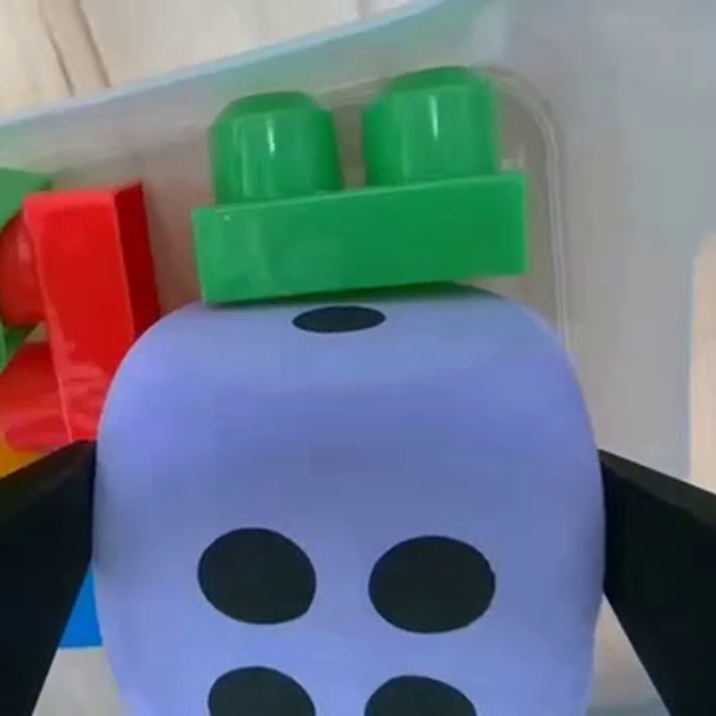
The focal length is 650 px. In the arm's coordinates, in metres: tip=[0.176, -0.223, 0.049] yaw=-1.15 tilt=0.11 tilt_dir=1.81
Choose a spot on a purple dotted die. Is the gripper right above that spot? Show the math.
Purple dotted die: at (349, 498)
Spot straight below the gripper: (342, 470)
Error right in the image ≈ 0.001 m
Error up in the image ≈ 0.007 m (measured parallel to the ground, though from here the point appears below the landing spot)
Image right, in the arm's axes = (cos(yaw), sin(yaw)) = (cos(-1.15), sin(-1.15)) = (0.408, -0.913)
Image up, in the arm's axes = (-sin(yaw), cos(yaw)) = (0.913, 0.408)
Move = error right * image right + error up * image up = 0.001 * (0.408, -0.913) + 0.007 * (0.913, 0.408) = (0.007, 0.002) m
Target = tip + move = (0.176, -0.223) + (0.007, 0.002) = (0.183, -0.221) m
Distance to move = sqrt(0.007^2 + 0.002^2) = 0.007 m
Lined up (within 0.02 m)? 0.007 < 0.02, so yes
